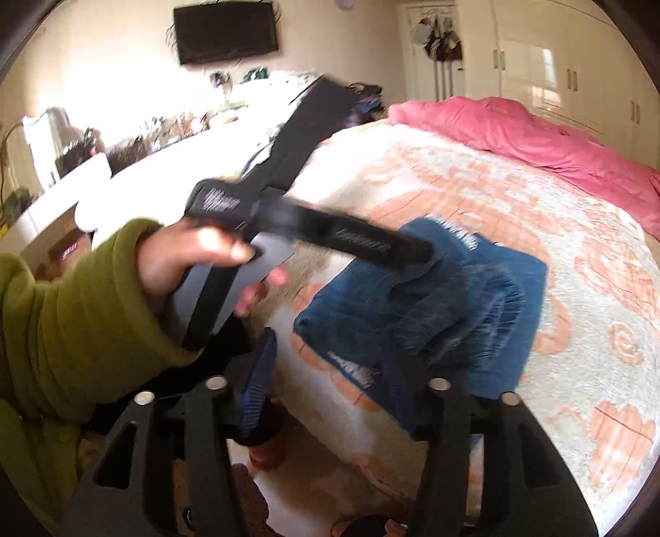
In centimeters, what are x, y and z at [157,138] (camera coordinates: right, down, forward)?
(-102.4, -80.1, 111.0)

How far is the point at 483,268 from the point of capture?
191 mm

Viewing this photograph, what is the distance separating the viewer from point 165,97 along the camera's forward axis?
1.023m

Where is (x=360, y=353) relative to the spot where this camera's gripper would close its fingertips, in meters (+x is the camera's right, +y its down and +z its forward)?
(0.025, 0.030, 0.069)

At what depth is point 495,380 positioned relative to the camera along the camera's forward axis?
0.158 m

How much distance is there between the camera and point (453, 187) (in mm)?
451

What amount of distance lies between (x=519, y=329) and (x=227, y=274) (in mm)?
248

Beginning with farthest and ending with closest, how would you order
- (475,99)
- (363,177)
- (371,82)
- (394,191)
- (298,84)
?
(371,82) > (475,99) > (298,84) > (363,177) > (394,191)

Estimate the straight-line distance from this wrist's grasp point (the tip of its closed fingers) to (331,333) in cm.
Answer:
8.9

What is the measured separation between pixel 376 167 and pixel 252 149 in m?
1.075

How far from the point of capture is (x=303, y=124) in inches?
4.97

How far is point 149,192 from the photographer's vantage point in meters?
0.993

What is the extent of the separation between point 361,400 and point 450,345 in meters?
0.089

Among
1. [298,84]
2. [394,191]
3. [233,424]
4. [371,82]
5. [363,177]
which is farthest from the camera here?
[371,82]

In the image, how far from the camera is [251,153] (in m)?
1.333

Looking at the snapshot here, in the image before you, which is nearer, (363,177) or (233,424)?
(233,424)

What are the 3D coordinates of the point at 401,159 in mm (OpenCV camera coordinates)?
(192, -290, 591)

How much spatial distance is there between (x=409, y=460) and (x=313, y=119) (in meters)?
0.260

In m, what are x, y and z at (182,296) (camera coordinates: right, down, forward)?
(-0.100, 0.017, 0.154)

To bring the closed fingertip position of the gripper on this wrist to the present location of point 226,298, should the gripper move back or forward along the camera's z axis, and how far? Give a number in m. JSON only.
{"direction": "forward", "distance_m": 0.035}

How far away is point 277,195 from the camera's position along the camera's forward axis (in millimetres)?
130

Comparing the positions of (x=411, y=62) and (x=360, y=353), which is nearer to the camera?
(x=360, y=353)

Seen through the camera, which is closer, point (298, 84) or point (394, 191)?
point (394, 191)

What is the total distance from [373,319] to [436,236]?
0.120m

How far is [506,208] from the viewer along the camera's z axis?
0.375m

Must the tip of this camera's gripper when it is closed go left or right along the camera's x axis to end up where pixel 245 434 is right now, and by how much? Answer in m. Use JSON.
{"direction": "left", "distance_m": 0.026}

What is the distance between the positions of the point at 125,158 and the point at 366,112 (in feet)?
5.976
